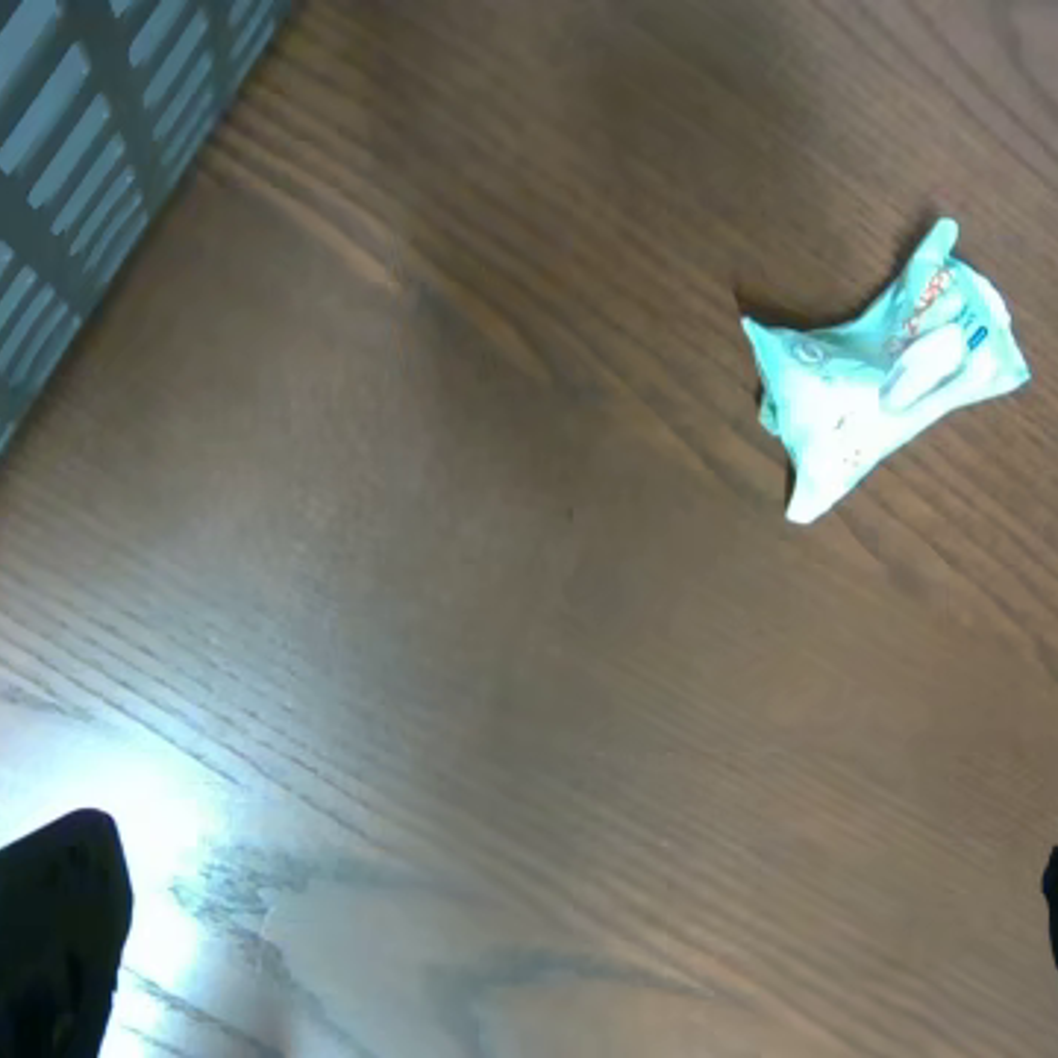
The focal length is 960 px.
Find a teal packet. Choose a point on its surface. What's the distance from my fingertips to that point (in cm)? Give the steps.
Where the fingertips would meet: at (570, 869), depth ≈ 9.5 cm
Teal packet: at (871, 377), depth ≈ 36.1 cm
Ahead = object depth - fingertip depth = 36.1 - 9.5 = 26.6 cm
Right of the fingertips ≈ 11.1 cm
Down from the fingertips ≈ -9.2 cm
Total distance = √(ahead² + right² + down²) = √(26.6² + 11.1² + (-9.2)²) = 30.3 cm
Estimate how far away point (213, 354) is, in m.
0.337
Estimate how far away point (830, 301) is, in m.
0.393
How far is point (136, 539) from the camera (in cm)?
33.1
